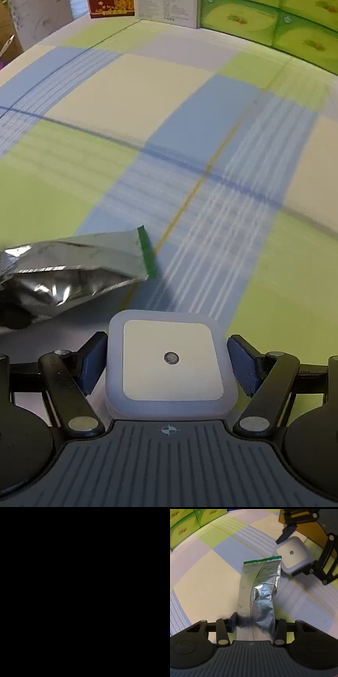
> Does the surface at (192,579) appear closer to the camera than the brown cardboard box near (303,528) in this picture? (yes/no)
yes
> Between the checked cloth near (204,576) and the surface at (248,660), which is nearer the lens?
the surface at (248,660)
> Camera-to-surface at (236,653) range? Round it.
0.05 m
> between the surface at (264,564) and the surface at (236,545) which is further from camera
the surface at (236,545)
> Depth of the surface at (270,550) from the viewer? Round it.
0.23 m
